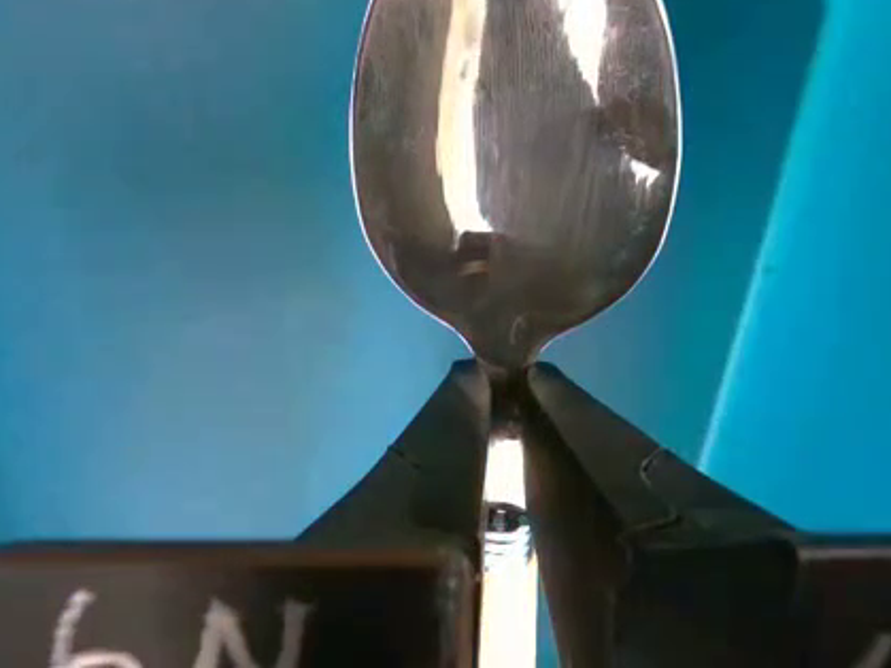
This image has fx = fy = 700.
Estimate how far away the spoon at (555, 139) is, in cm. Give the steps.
Physical size ≈ 4.6 cm
Edges: (351, 139), (679, 139)
Size in the image = 679 − 351 = 328 px
Depth = focal length × physical size ÷ size in the image = 700 × 4.6 ÷ 328 = 9.8 cm
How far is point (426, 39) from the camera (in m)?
0.10
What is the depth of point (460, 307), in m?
0.10
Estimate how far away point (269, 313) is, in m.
0.14
